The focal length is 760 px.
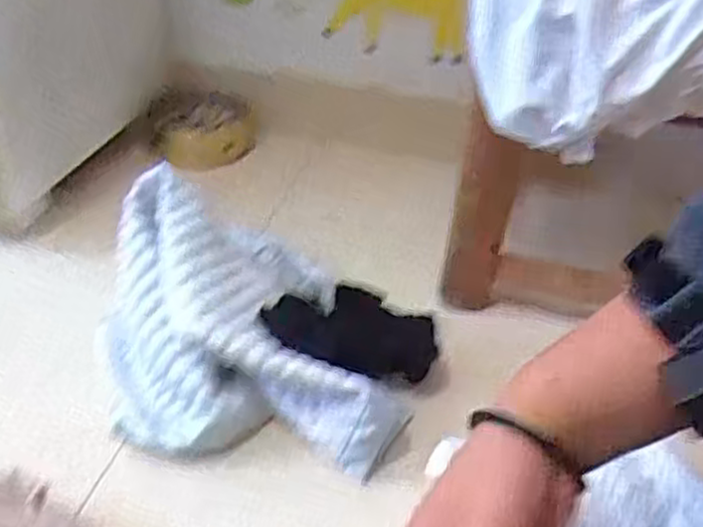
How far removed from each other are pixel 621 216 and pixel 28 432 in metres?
0.741

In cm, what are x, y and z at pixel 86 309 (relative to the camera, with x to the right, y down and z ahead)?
(-30.9, 5.3, 89.5)

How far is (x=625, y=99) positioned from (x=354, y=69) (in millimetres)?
579

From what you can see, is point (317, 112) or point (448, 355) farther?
point (317, 112)

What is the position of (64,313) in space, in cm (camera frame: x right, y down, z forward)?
(-33.2, 5.8, 89.0)

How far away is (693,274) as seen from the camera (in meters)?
0.333

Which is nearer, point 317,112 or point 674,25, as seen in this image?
point 674,25

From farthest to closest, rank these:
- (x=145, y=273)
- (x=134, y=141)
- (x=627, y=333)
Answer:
(x=134, y=141), (x=145, y=273), (x=627, y=333)

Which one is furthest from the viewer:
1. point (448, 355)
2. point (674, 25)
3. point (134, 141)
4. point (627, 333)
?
point (134, 141)

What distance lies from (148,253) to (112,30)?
55.6 centimetres

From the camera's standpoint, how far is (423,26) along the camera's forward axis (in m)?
1.026

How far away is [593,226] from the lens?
0.958 m

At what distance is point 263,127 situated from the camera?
1.227 meters

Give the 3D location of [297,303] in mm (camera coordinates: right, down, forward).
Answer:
(-49, 37, 700)

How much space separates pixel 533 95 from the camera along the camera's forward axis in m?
0.598

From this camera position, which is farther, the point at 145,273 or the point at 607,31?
the point at 145,273

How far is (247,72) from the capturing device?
45.01 inches

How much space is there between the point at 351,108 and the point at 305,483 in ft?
2.227

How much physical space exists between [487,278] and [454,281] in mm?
35

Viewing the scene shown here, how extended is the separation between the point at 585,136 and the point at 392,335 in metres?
0.260

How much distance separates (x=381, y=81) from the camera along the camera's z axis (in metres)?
1.101

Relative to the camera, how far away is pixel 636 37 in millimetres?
557

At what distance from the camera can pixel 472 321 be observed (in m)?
0.806
